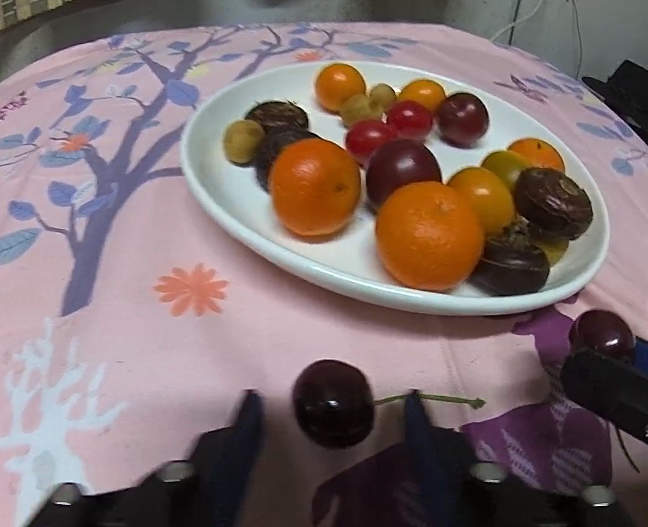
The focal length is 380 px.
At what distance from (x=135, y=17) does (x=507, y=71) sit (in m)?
0.84

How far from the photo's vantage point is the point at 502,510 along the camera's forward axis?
5.7 cm

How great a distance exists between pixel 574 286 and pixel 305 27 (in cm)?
43.9

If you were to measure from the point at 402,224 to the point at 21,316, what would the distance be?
7.36 inches

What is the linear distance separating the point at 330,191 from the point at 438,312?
2.64 inches

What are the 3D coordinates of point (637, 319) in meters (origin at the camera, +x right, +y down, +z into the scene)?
(0.172, 0.025, 0.154)

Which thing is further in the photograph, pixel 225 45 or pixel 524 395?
pixel 225 45

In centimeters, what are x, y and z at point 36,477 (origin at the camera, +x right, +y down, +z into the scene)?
(-11.3, 7.8, 9.7)

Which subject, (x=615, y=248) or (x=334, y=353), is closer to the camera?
(x=334, y=353)

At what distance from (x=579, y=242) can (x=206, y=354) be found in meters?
0.20

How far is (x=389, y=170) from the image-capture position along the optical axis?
17.2 centimetres

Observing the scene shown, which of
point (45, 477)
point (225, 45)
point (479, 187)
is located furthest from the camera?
point (225, 45)

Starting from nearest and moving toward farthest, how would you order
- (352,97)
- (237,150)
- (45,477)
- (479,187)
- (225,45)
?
(45,477), (479,187), (237,150), (352,97), (225,45)

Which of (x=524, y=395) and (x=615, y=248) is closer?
(x=524, y=395)

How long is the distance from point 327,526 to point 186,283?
117 millimetres

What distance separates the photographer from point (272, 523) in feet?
0.33

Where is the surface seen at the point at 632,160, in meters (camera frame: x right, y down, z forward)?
(0.326, -0.122, 0.296)

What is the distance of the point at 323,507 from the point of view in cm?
10.6

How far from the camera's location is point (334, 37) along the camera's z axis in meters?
0.41

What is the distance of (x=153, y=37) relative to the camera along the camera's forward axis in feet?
1.39

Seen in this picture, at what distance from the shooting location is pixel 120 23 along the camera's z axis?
70.9 cm

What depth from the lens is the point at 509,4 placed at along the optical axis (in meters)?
0.78

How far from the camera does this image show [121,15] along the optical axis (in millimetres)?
695
